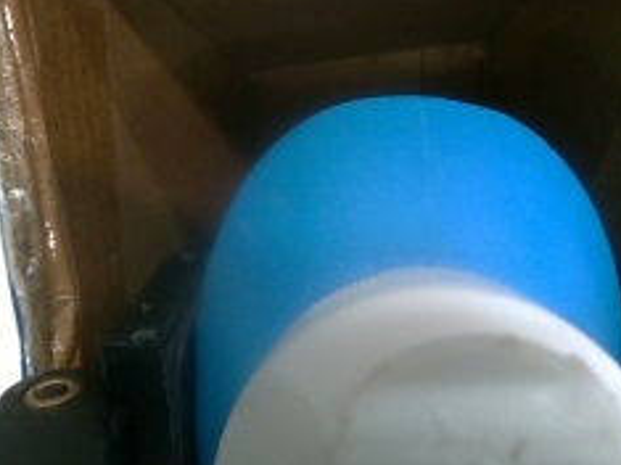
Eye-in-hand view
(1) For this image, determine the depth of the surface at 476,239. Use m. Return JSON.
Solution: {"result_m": 0.066}
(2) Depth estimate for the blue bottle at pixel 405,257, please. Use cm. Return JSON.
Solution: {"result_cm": 6.6}
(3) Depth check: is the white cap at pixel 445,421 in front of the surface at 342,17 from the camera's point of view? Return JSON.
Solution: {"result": true}
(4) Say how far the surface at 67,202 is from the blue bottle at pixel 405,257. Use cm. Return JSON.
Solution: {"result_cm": 4.8}
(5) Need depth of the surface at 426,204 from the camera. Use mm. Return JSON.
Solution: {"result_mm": 67}
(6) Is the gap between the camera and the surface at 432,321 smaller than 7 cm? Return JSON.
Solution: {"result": true}
